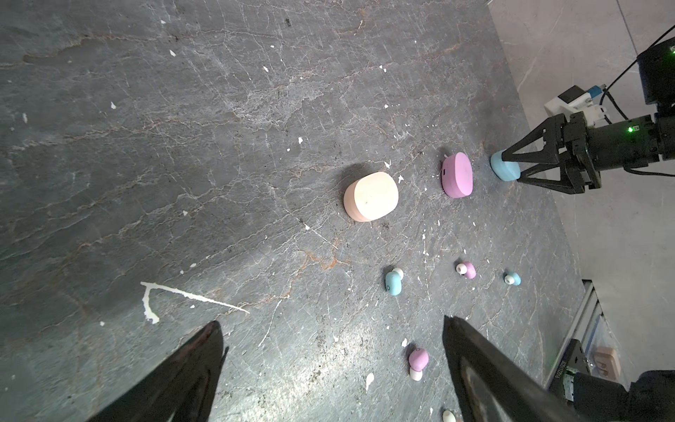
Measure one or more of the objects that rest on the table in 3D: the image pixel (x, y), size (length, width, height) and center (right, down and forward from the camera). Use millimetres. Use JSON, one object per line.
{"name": "beige rounded block", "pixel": [373, 196], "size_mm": [58, 39, 27], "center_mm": [31, -13, 240]}

